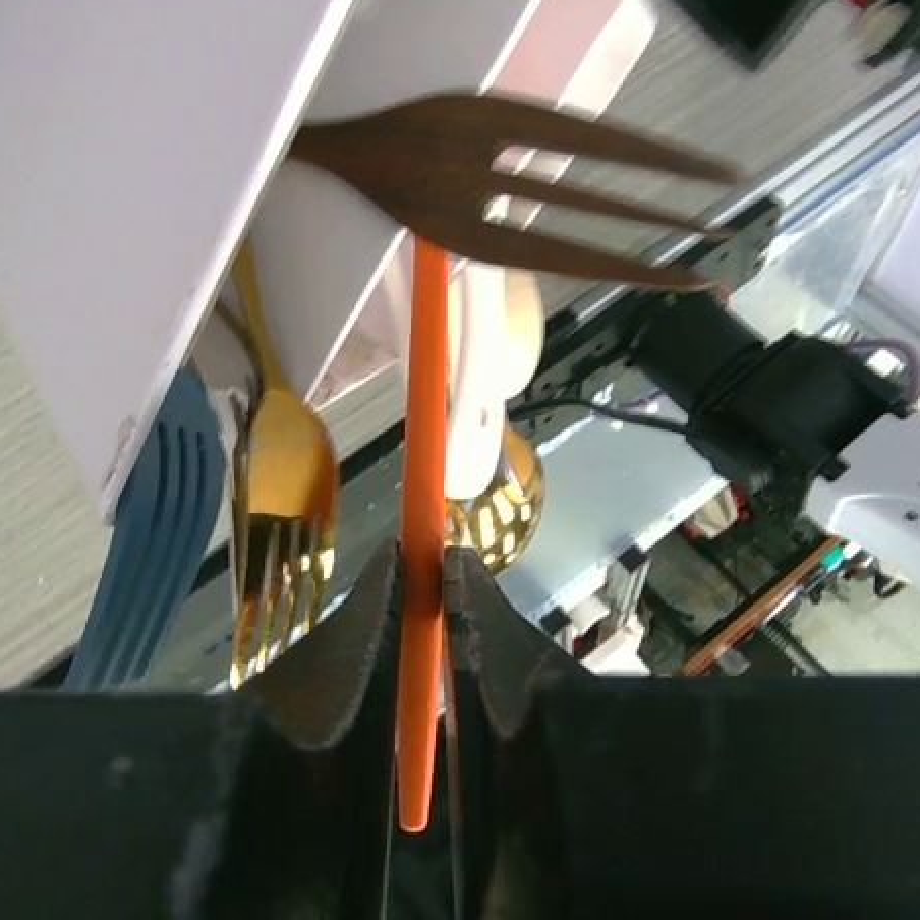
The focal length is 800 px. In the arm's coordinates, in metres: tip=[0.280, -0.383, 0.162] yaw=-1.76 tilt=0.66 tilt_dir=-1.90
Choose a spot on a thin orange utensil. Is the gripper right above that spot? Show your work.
Thin orange utensil: pixel (428, 345)
Going straight down, the gripper lands at: (104, 154)
Offset right in the image ≈ 0.010 m
Offset up in the image ≈ 0.034 m (measured in the arm's xy plane; from this camera angle, the point appears below the landing spot)
Image right, in the arm's axes = (cos(yaw), sin(yaw)) = (cos(-1.76), sin(-1.76)) = (-0.188, -0.982)
Image up, in the arm's axes = (-sin(yaw), cos(yaw)) = (0.982, -0.188)
Move = offset right · image right + offset up · image up = 0.010 · (-0.188, -0.982) + 0.034 · (0.982, -0.188) = (0.032, -0.016) m
New position = tip + move = (0.280, -0.383) + (0.032, -0.016) = (0.312, -0.399) m
Distance to move = √(0.032² + (-0.016)²) = 0.036 m
Lined up (within 0.02 m)? 0.036 ≥ 0.02, so no
